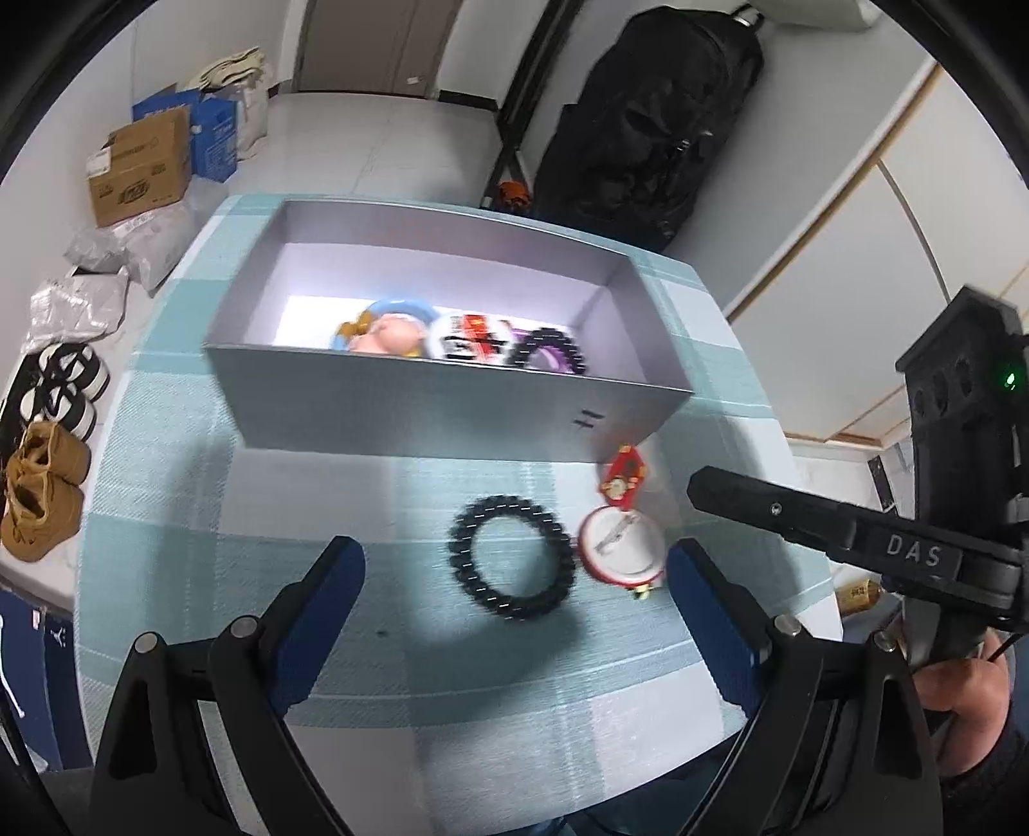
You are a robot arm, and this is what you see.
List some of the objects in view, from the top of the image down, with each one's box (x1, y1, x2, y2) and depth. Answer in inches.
1. gray box: [205, 199, 689, 462]; 6.8 in
2. round pin badge: [426, 314, 516, 365]; 7.1 in
3. black coiled hair tie: [507, 327, 587, 376]; 7.3 in
4. red charm: [599, 445, 646, 511]; 7.3 in
5. black coiled hair tie: [450, 496, 575, 620]; 6.0 in
6. round pin badge: [578, 505, 666, 590]; 6.7 in

